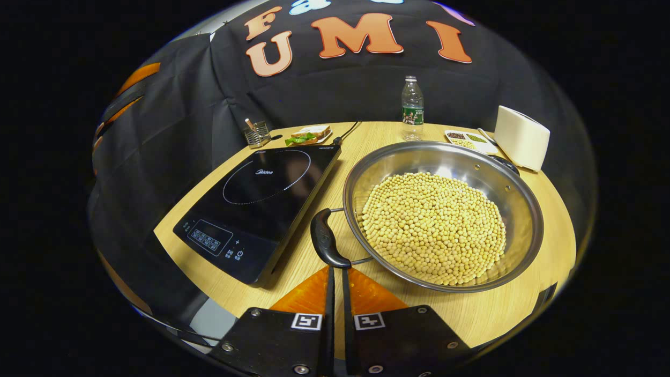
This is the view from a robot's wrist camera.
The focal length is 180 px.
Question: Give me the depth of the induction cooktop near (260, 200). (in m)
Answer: Roughly 0.254 m from the viewpoint.

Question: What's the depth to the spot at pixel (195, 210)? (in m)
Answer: Close to 0.260 m.

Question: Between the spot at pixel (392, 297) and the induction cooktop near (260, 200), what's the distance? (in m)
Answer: 0.238 m or so.

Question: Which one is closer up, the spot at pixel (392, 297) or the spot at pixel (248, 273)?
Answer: Looks like the spot at pixel (392, 297).

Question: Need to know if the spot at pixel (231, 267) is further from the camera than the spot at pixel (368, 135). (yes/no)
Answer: no

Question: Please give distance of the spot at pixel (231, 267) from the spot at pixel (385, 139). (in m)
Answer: Roughly 0.506 m.

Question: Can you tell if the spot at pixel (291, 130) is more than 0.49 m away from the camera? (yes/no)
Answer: yes

